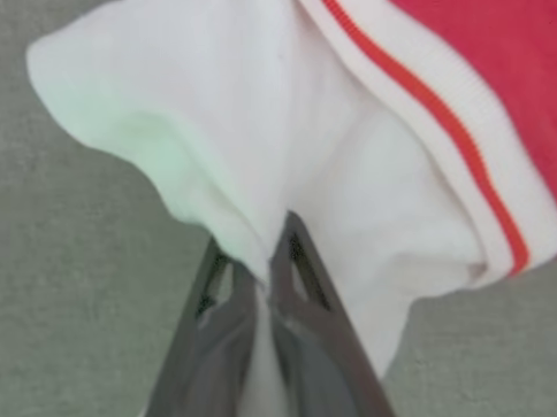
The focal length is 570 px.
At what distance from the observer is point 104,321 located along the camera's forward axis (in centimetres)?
17.2

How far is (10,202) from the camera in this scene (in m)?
0.173

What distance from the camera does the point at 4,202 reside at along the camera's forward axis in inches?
6.82

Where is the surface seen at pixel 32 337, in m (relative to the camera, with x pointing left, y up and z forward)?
(0.074, -0.039, 0.173)

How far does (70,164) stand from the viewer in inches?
6.80

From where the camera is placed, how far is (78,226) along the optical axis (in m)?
0.173

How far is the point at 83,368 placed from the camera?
172 millimetres

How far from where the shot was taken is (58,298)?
17.3 centimetres

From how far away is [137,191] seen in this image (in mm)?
172

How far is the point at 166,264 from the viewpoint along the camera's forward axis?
17.1 cm
